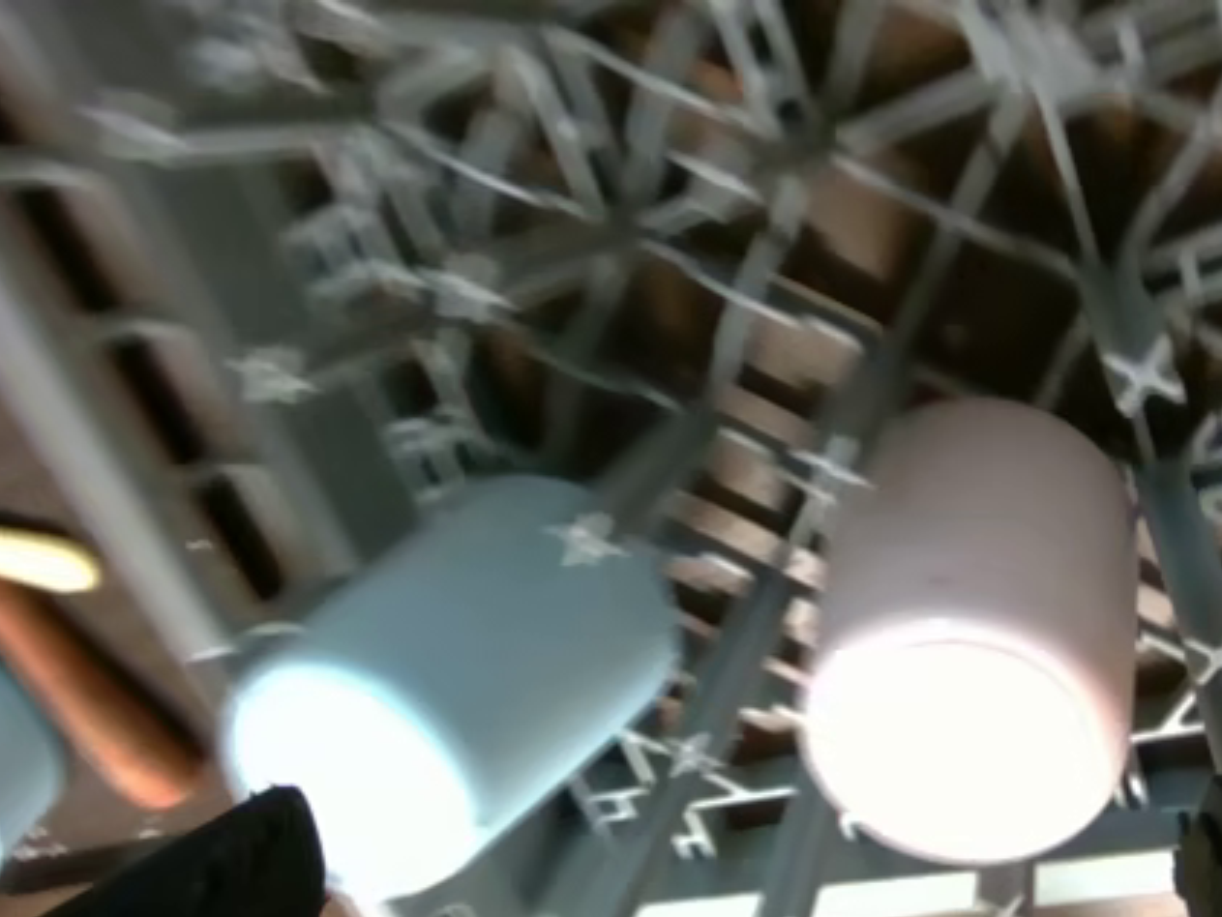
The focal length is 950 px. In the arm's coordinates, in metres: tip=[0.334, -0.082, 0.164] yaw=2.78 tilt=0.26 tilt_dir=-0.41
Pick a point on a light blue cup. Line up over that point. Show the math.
Light blue cup: pixel (483, 657)
Where the gripper would land: (879, 465)
Gap right in the image ≈ -0.072 m
Gap up in the image ≈ -0.034 m
Image right, in the arm's axes = (cos(yaw), sin(yaw)) = (cos(2.78), sin(2.78)) = (-0.935, 0.354)
Image up, in the arm's axes = (-sin(yaw), cos(yaw)) = (-0.354, -0.935)
Move = gap right × image right + gap up × image up = -0.072 × (-0.935, 0.354) + (-0.034) × (-0.354, -0.935) = (0.079, 0.006) m
Goal = tip + move = (0.334, -0.082) + (0.079, 0.006) = (0.413, -0.076) m
Length of the move = √(0.079² + 0.006²) = 0.079 m
Already lined up (within 0.02 m)? 0.079 ≥ 0.02, so no
